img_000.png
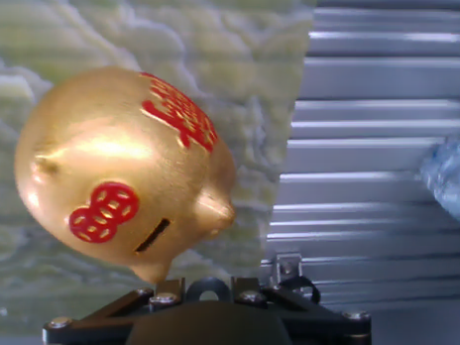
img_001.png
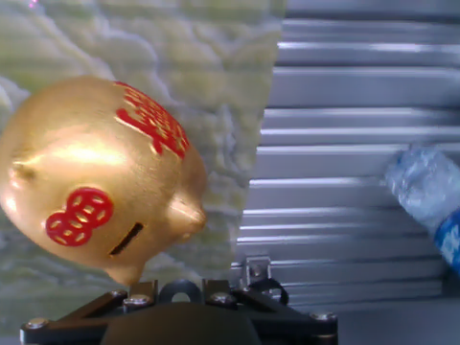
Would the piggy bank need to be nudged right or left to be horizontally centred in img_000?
right
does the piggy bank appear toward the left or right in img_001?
left
